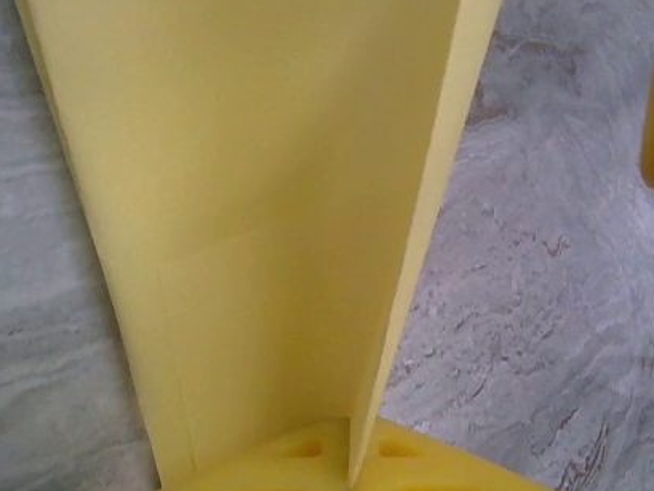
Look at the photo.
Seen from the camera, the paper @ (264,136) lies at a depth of 0.077 meters.
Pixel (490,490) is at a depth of 0.070 meters.
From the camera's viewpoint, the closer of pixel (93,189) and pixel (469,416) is pixel (93,189).
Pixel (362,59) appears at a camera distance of 0.082 meters.
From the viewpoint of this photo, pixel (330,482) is 0.073 meters away.
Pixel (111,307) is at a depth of 0.074 meters.
